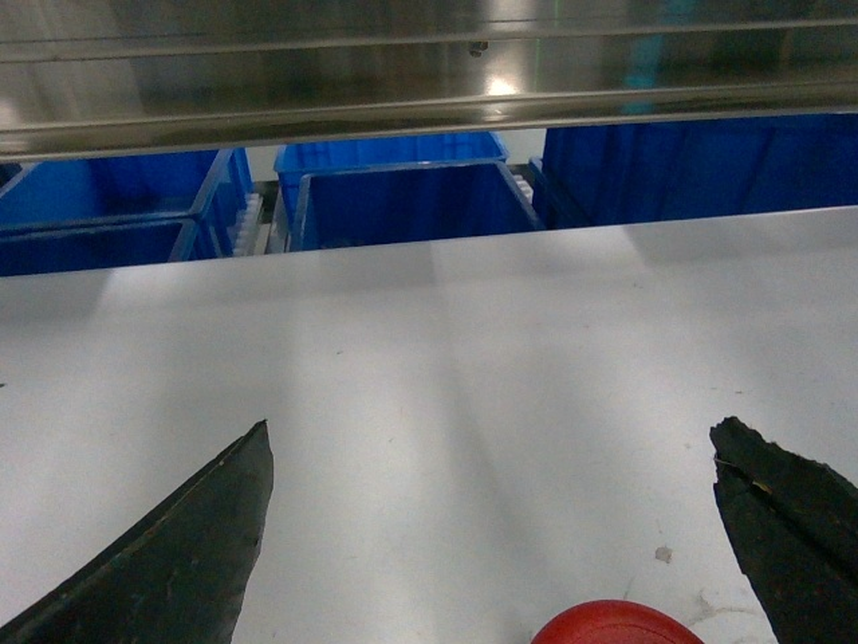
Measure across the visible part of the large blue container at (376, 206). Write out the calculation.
Actual size ≈ 34.8 cm
Edges: (298, 213), (522, 195)
Size in the image = √((522 - 298)² + (213 - 195)²) = 225 px
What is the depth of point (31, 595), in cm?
17.4
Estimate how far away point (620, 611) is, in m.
0.158
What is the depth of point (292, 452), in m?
0.208
